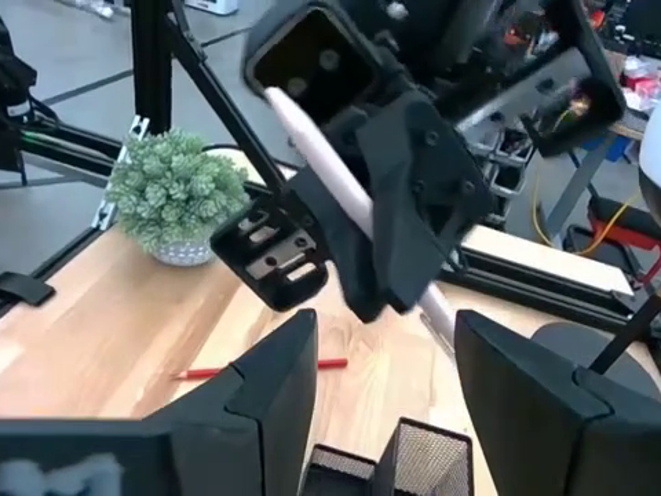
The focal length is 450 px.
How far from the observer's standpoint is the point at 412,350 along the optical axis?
0.492 meters

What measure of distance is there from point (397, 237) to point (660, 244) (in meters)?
2.509

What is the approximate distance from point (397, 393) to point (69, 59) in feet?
11.507

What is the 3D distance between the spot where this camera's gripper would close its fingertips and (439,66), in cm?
11.1

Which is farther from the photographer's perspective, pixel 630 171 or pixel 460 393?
pixel 630 171

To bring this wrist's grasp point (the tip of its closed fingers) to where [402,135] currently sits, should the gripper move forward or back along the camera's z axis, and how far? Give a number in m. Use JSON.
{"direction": "forward", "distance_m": 0.042}

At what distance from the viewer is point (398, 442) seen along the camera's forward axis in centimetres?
30.4

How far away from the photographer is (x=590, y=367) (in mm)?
486

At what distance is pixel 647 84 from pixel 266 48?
253.7cm

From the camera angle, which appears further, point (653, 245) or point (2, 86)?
point (653, 245)

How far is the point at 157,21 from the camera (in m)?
0.496

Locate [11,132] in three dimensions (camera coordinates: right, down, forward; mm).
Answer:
(-451, -163, 638)

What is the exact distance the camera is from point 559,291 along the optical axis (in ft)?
2.022

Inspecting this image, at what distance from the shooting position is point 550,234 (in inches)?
91.05

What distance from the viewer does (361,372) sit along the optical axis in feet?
1.489

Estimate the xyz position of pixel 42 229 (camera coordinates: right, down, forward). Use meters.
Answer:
(-1.090, -0.070, 1.700)

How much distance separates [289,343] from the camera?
85 mm

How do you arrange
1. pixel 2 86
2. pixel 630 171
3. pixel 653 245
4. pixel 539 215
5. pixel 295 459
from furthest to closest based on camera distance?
1. pixel 630 171
2. pixel 539 215
3. pixel 653 245
4. pixel 2 86
5. pixel 295 459

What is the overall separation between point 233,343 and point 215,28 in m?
4.435

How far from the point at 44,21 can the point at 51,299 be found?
4.091 m

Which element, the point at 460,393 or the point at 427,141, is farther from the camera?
the point at 460,393

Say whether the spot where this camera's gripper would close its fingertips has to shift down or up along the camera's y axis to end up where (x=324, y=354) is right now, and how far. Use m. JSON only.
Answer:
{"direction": "down", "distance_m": 0.092}

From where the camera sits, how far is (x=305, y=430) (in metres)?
0.088

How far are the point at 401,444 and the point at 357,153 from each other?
22.6 centimetres

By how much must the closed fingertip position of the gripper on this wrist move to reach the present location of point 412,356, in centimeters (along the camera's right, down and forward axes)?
(7.7, 10.0, 37.8)

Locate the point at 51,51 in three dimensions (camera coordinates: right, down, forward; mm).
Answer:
(-1921, -1352, 3098)

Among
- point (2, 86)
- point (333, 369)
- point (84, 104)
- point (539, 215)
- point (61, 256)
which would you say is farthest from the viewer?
point (84, 104)
